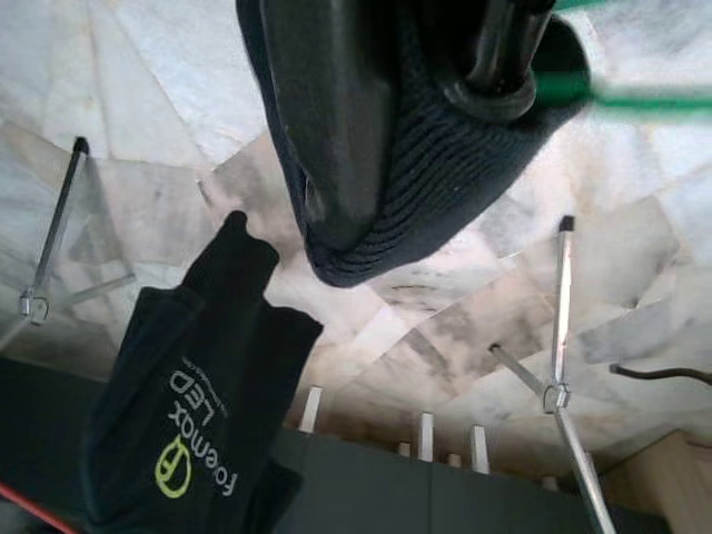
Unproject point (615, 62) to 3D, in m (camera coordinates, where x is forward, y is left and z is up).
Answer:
(0.730, -0.433, 0.353)

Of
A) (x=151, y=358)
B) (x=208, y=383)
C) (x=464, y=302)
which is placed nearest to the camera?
(x=151, y=358)

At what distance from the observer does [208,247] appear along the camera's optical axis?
2.636 ft

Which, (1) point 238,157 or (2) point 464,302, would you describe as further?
(2) point 464,302

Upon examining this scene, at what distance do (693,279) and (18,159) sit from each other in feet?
5.097

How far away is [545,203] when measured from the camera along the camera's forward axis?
35.79 inches

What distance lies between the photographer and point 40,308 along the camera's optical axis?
0.911 meters

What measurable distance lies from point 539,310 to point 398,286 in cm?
35.5

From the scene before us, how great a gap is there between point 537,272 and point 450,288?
0.677 feet

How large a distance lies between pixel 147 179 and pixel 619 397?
1.407m

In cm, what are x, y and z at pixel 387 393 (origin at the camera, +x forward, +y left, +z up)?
(143.0, -10.3, -38.2)

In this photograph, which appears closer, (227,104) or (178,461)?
(178,461)

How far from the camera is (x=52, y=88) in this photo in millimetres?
880

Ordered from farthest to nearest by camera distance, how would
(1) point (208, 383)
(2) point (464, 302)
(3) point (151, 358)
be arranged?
1. (2) point (464, 302)
2. (1) point (208, 383)
3. (3) point (151, 358)

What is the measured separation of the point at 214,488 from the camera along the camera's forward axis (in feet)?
2.142

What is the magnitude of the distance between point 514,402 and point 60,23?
4.775 ft

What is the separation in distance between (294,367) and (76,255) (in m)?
0.736

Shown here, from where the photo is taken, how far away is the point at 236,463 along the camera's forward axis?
71.9cm

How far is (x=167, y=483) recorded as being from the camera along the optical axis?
1.853 ft

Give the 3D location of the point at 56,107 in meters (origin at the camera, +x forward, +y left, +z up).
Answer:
(0.905, 0.617, 0.345)

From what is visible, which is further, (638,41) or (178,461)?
(638,41)

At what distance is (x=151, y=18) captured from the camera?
76.8 cm

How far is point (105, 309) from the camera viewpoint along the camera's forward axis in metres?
1.345
